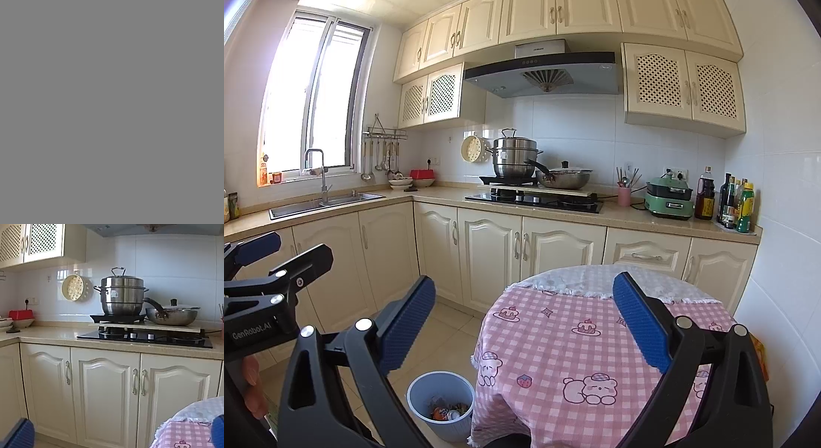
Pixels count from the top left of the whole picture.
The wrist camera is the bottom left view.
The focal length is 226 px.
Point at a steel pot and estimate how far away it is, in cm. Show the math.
Pixel: (121, 294)
Opposite edges: (99, 292), (144, 292)
Size in pixels = 144 - 99 = 45 px
Real size: about 28.9 cm
Distance = focal length * real size / size in pixels = 226 * 28.9 / 45 = 145.1 cm
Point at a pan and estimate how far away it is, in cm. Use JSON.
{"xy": [171, 315], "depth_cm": 120.1}
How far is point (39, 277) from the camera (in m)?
1.883
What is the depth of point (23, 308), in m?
2.017
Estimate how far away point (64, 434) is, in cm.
144.0
